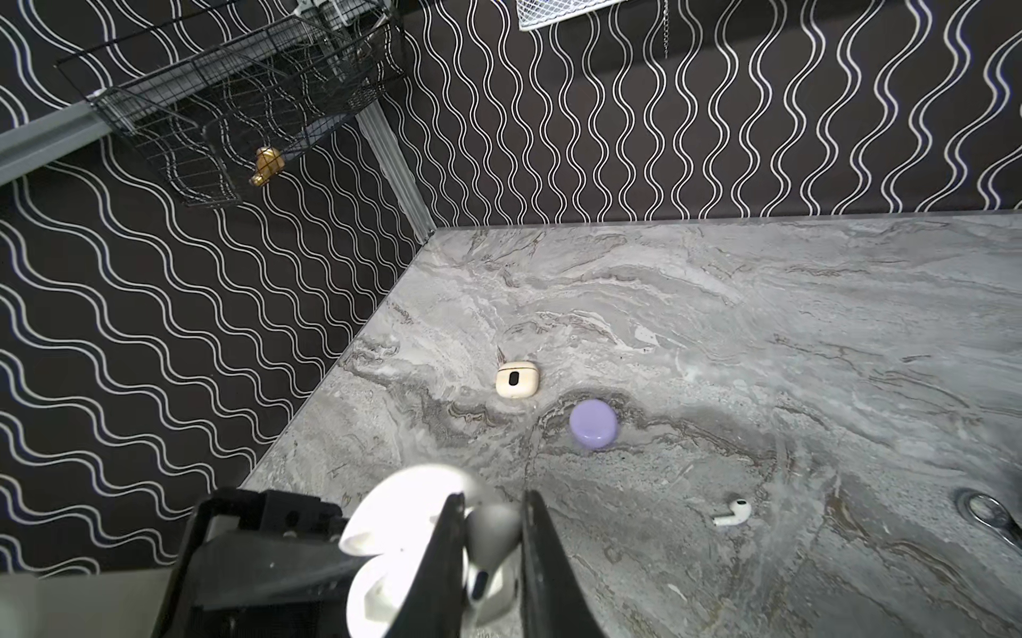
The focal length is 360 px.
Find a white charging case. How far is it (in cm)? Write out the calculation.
Position in the image: (519, 373)
Endpoints: (495, 379), (538, 379)
Apparent span = 538 - 495 = 43 px
True span ~ 5.3 cm
Distance = focal length * true span / apparent span = 360 * 5.3 / 43 = 44.4 cm
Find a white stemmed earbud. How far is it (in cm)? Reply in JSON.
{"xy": [740, 506], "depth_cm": 29.9}
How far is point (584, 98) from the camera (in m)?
0.544
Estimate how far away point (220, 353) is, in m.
0.508
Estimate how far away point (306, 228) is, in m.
0.607
